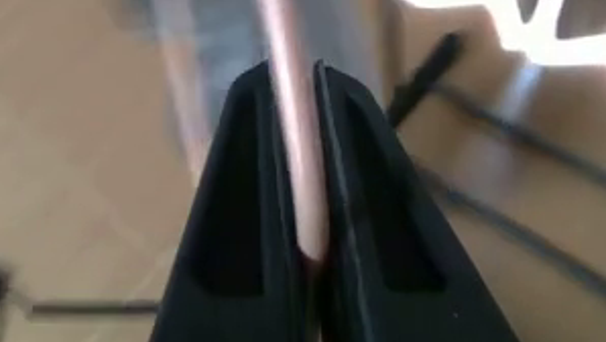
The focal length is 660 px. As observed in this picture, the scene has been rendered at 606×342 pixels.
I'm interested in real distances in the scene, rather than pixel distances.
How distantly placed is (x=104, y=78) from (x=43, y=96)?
0.146 metres

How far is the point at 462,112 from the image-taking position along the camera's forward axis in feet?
4.070

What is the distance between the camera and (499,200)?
116.4cm

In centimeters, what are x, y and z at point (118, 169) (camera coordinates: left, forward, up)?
(37.0, 131.6, 0.2)

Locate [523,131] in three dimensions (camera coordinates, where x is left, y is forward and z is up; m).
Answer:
(-0.387, 1.203, 0.072)

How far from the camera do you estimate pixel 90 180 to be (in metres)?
1.318

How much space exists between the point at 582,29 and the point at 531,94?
0.476ft

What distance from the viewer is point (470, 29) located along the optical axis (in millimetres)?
1309

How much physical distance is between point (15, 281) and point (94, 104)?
1.294 ft

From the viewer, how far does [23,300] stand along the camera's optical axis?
1235 millimetres

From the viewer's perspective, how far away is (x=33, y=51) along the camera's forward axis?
148.2 cm

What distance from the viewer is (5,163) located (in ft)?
4.508

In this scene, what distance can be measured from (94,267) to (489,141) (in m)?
0.758

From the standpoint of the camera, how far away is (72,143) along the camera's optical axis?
1.363 metres

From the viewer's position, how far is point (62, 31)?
4.891 feet

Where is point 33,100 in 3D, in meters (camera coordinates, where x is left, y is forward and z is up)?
(0.599, 1.426, 0.155)
